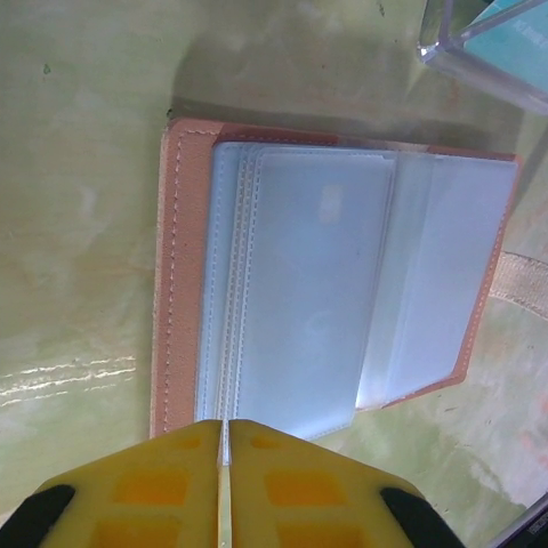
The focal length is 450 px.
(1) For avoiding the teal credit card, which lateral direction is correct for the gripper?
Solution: left
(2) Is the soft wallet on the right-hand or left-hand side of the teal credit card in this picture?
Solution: left
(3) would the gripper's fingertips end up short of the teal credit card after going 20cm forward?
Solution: no
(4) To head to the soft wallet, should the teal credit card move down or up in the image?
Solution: down
